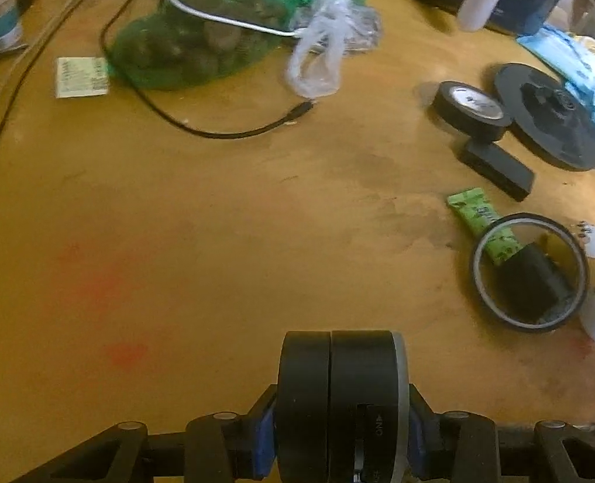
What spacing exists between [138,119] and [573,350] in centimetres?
36.4

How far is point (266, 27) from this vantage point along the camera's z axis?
1.007 feet

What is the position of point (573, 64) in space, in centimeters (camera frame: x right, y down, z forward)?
(30.3, -21.4, 39.3)

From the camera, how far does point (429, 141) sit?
0.332 meters

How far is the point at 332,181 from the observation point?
0.300 meters

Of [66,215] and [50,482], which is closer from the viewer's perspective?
[50,482]

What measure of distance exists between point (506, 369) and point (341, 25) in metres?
0.298

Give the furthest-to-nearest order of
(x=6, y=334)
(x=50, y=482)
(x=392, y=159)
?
(x=392, y=159), (x=6, y=334), (x=50, y=482)

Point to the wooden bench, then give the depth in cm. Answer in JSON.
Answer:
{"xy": [141, 234], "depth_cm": 26.2}

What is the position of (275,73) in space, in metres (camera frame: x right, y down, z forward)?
(-0.020, -0.135, 0.331)

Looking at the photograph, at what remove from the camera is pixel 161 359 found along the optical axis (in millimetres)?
233

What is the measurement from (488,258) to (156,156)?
0.241 m

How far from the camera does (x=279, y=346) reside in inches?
9.70

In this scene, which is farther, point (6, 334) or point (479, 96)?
point (479, 96)

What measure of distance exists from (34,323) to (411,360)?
0.234 meters

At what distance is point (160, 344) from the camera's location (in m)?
0.237

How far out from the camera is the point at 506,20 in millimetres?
397

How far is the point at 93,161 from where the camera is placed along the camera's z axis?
277mm
